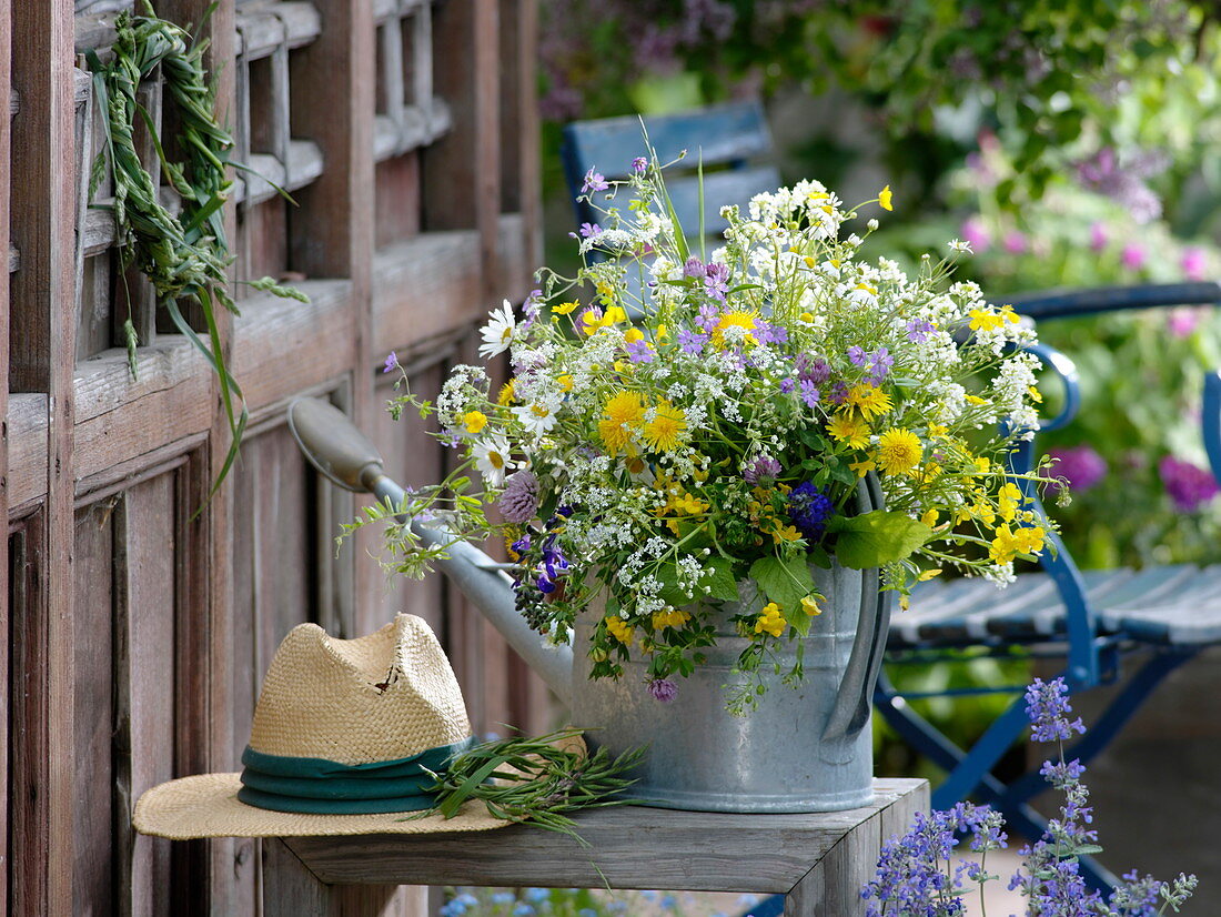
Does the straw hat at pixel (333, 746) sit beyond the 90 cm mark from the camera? yes
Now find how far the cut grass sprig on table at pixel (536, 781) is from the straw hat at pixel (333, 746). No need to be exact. 15 cm
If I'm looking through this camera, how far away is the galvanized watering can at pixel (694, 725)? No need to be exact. 175 cm
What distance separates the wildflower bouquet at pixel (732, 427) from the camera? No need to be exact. 170 cm
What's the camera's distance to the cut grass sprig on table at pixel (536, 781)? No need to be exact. 177 cm
